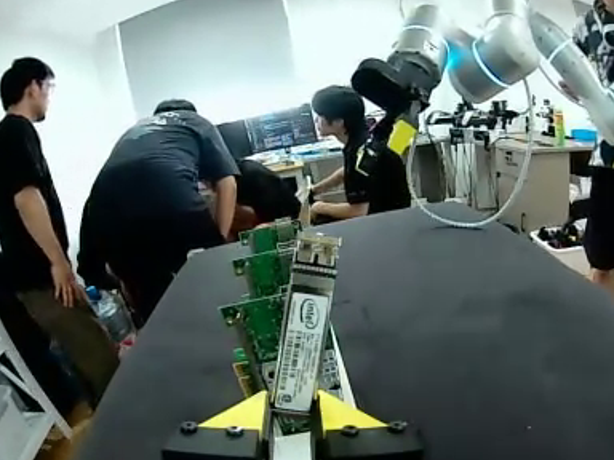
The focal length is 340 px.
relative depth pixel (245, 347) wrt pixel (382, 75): -24 cm.
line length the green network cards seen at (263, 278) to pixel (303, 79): 295 cm.
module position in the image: (303, 333)
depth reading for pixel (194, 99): 286 cm.
